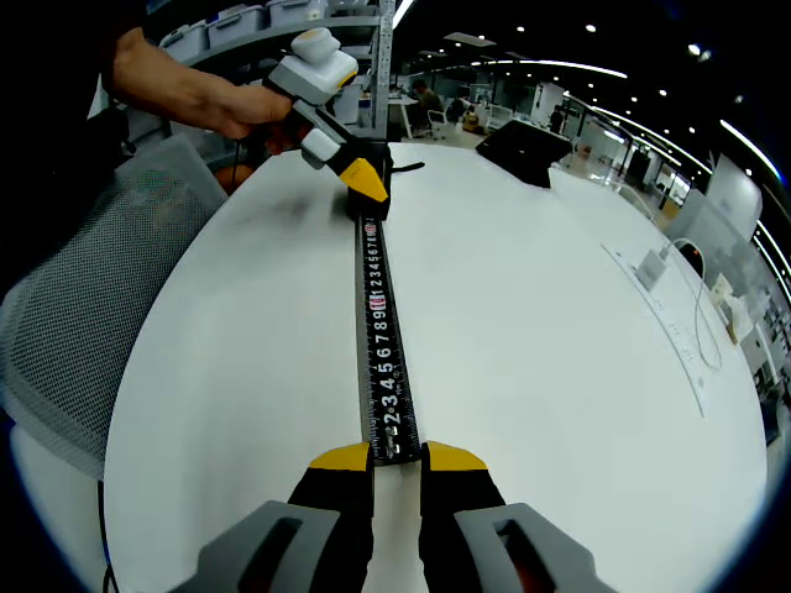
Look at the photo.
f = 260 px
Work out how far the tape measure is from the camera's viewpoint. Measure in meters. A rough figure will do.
about 0.11 meters

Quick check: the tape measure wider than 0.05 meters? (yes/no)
no

